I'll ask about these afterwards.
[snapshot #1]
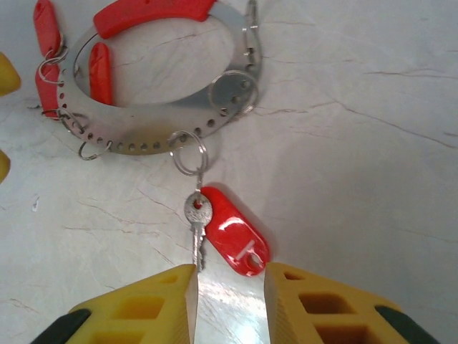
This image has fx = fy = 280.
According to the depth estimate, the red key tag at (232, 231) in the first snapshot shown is 130 mm from the camera.
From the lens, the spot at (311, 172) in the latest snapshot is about 120 mm away.
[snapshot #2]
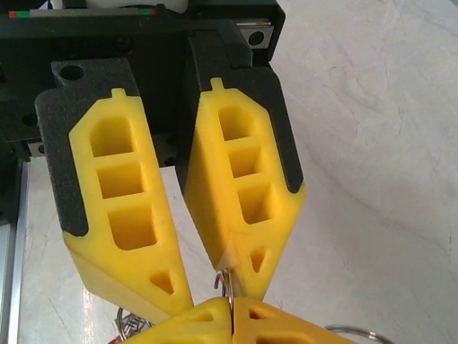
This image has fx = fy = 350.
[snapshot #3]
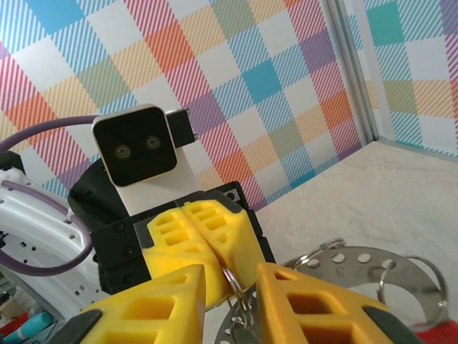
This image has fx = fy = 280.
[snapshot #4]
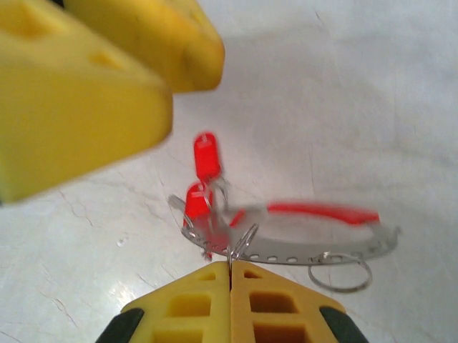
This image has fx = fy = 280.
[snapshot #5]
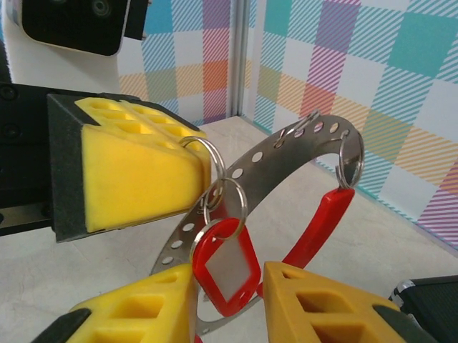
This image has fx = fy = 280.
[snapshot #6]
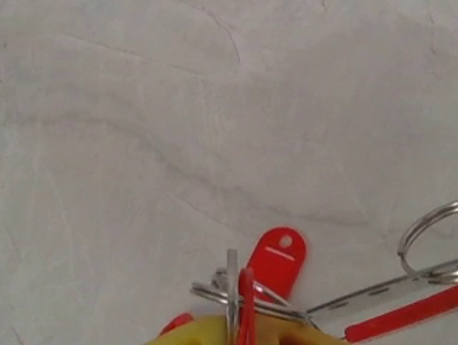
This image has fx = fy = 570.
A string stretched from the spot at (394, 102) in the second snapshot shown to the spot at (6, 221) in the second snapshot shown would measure 514 mm.
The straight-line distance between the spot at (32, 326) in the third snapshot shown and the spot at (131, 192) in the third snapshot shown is 807 mm.
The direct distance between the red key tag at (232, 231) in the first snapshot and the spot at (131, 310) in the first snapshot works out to 65 mm.
